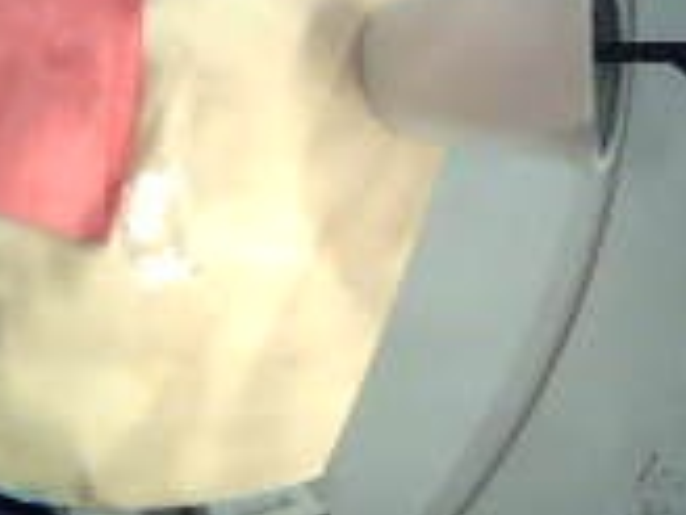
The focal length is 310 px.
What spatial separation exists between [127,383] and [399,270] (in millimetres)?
331

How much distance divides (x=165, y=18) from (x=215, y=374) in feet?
1.04

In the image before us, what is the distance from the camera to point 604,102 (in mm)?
211

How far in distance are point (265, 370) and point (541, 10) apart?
0.40 m

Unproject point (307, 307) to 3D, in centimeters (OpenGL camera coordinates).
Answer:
(-3.8, -5.5, -34.5)

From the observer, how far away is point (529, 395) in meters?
0.67

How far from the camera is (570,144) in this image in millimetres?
168

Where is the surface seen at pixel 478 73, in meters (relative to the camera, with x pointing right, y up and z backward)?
(0.093, 0.122, -0.177)

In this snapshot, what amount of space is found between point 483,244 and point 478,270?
0.07m

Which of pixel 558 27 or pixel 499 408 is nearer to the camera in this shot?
pixel 558 27

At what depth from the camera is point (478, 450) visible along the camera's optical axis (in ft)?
2.45

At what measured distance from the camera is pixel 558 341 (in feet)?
2.08

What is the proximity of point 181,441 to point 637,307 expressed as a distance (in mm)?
811

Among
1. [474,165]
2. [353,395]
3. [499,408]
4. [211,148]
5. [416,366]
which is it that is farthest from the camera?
[416,366]

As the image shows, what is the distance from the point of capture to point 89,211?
18.4 cm

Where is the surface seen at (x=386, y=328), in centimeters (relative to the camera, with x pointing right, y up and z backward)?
(13.6, -22.8, -99.9)

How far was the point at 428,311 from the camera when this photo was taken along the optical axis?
2.925 ft

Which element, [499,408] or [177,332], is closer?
[177,332]

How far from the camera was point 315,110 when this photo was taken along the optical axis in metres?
0.27

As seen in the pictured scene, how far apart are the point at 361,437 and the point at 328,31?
1.16m

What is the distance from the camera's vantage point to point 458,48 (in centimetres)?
18.0

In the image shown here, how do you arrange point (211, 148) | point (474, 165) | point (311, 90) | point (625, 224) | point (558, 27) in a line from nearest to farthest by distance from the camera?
1. point (558, 27)
2. point (211, 148)
3. point (311, 90)
4. point (625, 224)
5. point (474, 165)

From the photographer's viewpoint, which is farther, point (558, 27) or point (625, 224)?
point (625, 224)
